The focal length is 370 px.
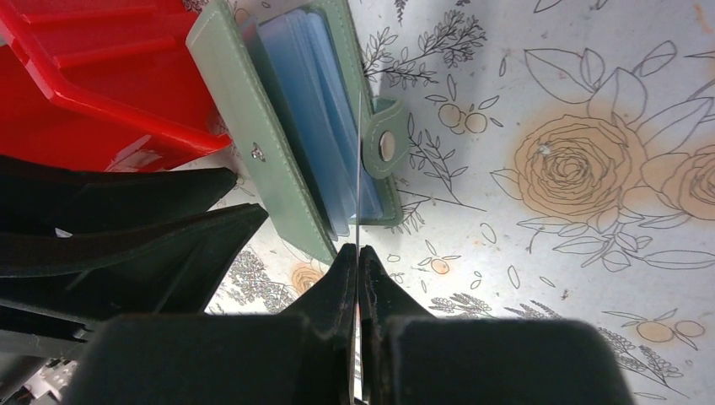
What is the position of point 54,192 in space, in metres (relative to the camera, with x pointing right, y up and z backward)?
(-0.143, 0.007, -0.168)

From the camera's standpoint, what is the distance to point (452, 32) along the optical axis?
128 millimetres

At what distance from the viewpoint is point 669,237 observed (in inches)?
4.95

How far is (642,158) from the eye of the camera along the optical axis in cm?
11.8

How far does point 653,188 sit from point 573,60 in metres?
0.051

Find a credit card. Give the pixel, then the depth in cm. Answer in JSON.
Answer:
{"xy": [325, 126], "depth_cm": 14.8}

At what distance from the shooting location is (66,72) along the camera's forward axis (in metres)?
0.129

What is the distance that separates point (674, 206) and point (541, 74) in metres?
0.062

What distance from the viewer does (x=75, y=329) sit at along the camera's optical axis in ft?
0.489

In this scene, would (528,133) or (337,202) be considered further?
(337,202)

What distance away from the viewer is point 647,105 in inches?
4.36

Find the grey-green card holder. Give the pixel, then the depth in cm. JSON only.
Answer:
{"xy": [245, 126], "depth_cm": 14.7}

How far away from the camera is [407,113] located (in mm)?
151

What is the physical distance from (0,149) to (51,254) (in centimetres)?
19.8

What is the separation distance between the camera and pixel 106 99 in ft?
0.456

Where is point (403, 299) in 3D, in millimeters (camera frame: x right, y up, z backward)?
(10, -23, -89)

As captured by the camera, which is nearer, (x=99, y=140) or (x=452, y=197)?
(x=452, y=197)

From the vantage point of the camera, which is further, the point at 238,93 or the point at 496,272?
the point at 496,272

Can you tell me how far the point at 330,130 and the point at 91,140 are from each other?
23.6cm
